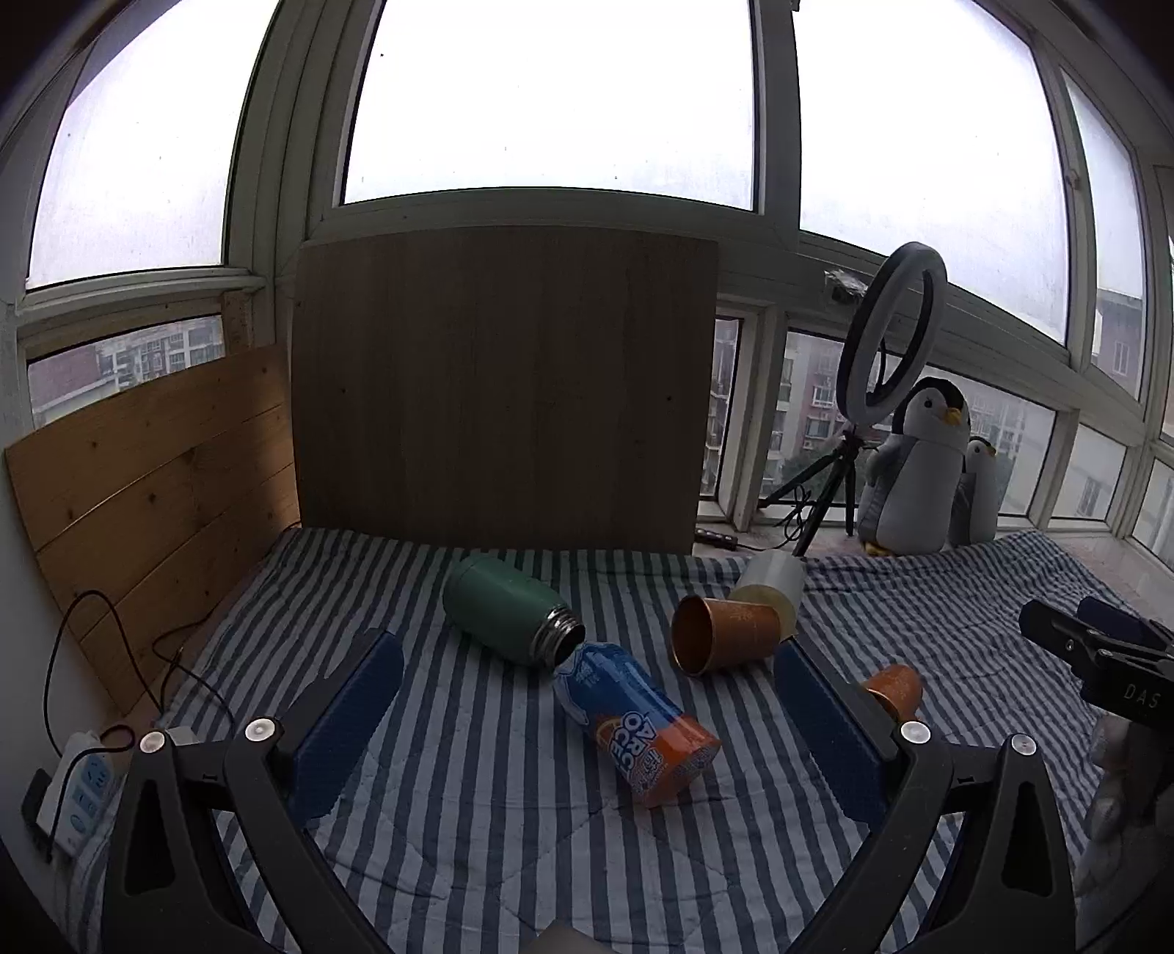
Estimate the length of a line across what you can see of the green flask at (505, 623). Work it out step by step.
True size ≈ 7.2 cm
Edges: (490, 648), (534, 579)
Apparent size = √((534 − 490)² + (648 − 579)²) = 82 px
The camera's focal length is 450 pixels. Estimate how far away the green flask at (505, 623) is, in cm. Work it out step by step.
Depth = focal length × true size ÷ apparent size = 450 × 7.2 ÷ 82 = 39.5 cm
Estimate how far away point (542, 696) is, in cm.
34.6
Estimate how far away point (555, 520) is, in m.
0.560
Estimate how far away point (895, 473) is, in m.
0.594
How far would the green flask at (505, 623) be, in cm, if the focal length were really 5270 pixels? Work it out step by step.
Depth = focal length × true size ÷ apparent size = 5270 × 7.2 ÷ 82 = 462.7 cm
